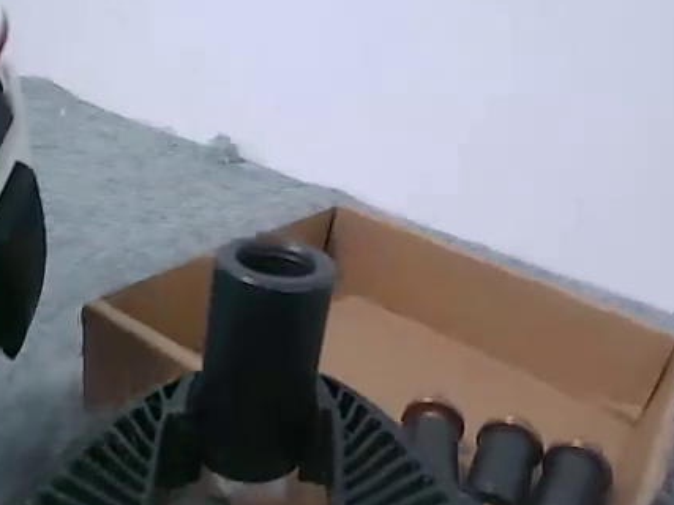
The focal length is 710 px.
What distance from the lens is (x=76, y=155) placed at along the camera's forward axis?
47.0 cm

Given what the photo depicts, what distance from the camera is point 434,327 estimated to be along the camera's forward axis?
0.313m

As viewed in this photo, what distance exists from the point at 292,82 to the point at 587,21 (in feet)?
0.639

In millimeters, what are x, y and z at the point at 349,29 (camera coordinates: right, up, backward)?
(8, 145, -462)

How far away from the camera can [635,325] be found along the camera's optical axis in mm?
272

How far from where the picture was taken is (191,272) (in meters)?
0.249

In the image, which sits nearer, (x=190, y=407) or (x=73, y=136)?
(x=190, y=407)

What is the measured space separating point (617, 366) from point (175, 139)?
1.249ft

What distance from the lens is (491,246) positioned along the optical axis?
0.444 meters

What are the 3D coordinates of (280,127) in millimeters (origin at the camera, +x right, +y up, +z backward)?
(-41, 90, -506)

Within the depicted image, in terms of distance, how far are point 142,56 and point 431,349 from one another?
0.380m

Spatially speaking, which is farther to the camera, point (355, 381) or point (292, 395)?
point (355, 381)

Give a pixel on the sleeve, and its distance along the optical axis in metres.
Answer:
[269,324], 0.100 metres

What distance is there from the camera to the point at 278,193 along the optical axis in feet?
1.540

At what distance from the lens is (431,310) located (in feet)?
1.024

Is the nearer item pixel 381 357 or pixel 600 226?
pixel 381 357

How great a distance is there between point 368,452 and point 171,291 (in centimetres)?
15.6

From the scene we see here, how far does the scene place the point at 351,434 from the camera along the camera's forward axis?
10.4cm
